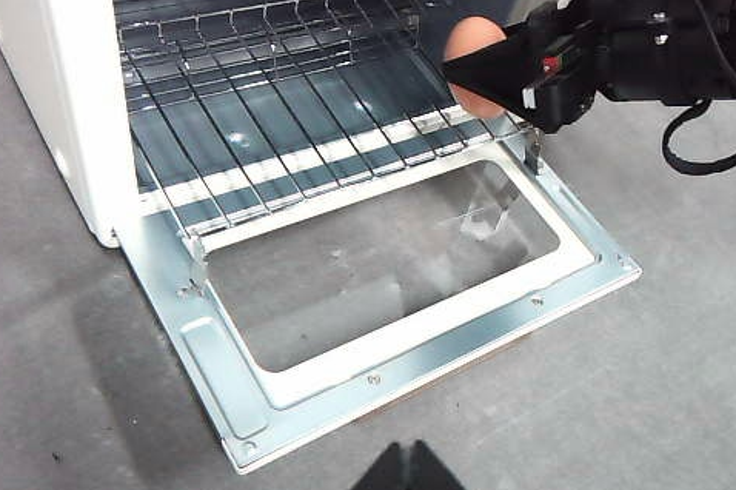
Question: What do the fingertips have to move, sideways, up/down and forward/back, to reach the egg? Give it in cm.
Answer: right 3.8, up 6.9, forward 34.2

